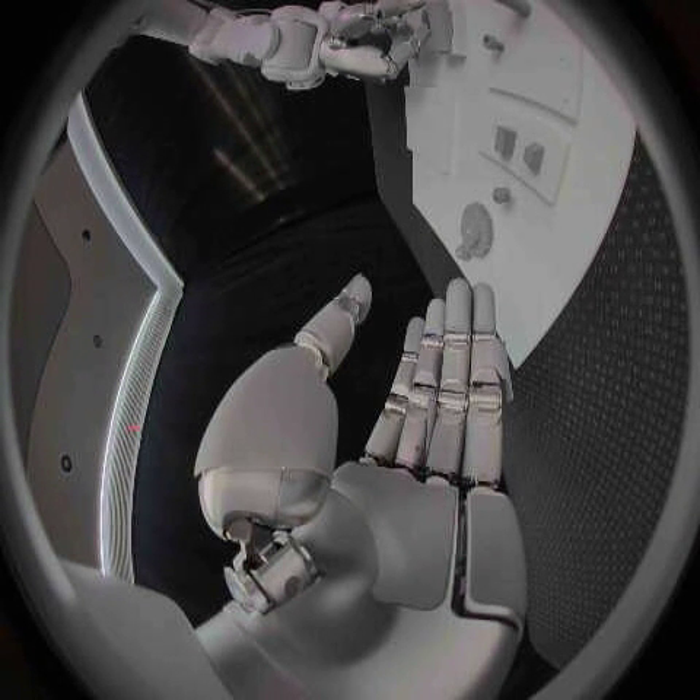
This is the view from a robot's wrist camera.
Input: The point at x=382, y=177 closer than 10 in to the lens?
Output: no
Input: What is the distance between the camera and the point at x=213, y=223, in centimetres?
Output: I'd say 129.9 cm.
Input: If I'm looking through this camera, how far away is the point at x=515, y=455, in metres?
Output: About 0.231 m.
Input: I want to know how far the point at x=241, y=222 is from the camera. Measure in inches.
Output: Depth: 53.1 in.
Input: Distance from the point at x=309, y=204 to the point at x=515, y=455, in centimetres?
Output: Roughly 160.3 cm.
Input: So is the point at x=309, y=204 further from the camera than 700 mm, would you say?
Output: yes
